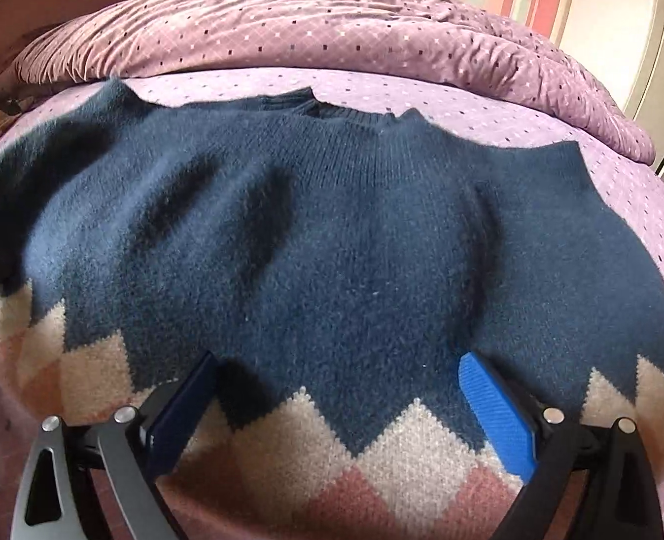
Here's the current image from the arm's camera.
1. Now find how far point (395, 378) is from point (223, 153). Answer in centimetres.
approximately 16.0 centimetres
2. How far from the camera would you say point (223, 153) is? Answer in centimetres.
approximately 17.3 centimetres
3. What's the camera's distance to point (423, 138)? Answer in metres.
approximately 0.197 metres
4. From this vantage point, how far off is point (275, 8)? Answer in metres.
approximately 0.378 metres
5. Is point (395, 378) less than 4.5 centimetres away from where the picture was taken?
no
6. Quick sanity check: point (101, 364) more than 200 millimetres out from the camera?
no
